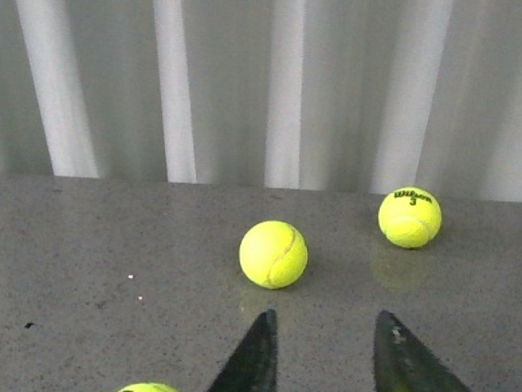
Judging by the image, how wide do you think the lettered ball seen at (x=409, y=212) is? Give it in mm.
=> approx. 67 mm
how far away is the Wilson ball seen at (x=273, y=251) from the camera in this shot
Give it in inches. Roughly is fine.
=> approx. 20 in
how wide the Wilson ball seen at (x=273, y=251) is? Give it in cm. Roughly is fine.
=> approx. 7 cm
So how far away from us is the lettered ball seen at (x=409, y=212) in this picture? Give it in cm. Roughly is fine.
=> approx. 58 cm
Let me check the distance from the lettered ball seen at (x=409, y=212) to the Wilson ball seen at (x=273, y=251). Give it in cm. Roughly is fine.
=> approx. 17 cm
